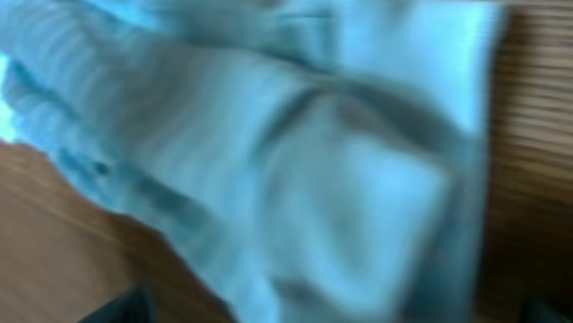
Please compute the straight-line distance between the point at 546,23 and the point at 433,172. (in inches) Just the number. 1.5
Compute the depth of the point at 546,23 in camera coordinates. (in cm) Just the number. 9.2
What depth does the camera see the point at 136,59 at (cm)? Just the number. 15.4
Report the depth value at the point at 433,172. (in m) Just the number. 0.086
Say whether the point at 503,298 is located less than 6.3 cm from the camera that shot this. No.
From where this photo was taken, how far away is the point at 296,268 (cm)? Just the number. 10.1
